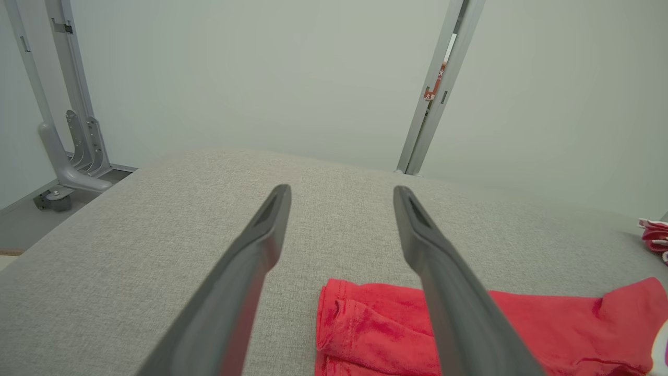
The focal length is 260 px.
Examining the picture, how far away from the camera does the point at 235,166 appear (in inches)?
16.43

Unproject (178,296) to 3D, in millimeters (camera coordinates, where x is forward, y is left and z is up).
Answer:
(218, 135, -102)

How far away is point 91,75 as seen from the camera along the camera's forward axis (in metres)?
0.72

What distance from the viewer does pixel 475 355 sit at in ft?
0.17

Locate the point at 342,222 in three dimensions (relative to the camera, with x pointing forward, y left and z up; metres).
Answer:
(0.328, -0.013, -0.055)

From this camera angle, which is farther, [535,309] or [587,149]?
[587,149]

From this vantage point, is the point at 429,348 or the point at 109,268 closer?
the point at 429,348

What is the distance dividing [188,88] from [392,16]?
596 millimetres

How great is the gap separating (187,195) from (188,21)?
22.19 inches

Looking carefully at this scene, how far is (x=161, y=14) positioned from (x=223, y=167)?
540 mm

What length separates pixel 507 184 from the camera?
32.79 inches

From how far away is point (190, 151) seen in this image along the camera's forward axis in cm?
46.7

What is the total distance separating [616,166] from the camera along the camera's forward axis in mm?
784

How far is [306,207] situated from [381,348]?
0.20 m

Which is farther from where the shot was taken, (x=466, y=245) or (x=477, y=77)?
(x=477, y=77)

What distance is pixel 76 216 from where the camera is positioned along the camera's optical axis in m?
0.29

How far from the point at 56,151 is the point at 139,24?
437 mm

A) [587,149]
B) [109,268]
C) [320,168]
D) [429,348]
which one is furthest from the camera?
[587,149]

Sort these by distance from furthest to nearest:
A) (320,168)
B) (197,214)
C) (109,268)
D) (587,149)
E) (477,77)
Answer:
(587,149), (477,77), (320,168), (197,214), (109,268)

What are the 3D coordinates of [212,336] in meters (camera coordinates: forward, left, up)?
(0.054, 0.026, -0.034)

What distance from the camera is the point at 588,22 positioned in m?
0.60

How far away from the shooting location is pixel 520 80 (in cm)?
68.0

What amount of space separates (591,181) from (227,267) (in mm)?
1168
